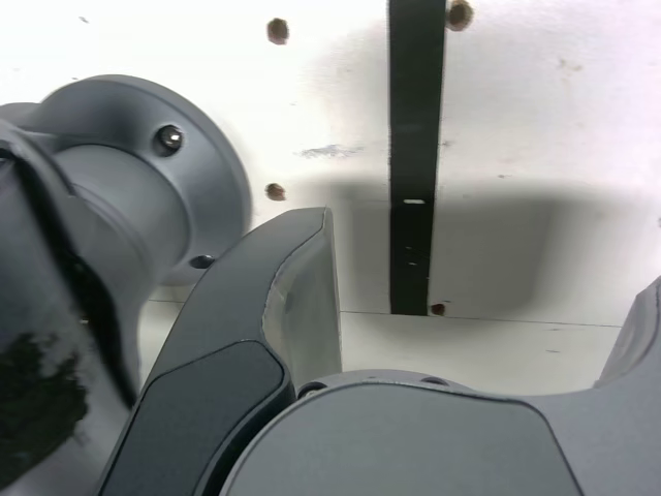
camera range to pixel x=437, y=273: 19.8 centimeters.
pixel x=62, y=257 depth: 11.6 centimeters.
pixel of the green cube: Not in this picture.
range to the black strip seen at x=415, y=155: 16.6 centimeters.
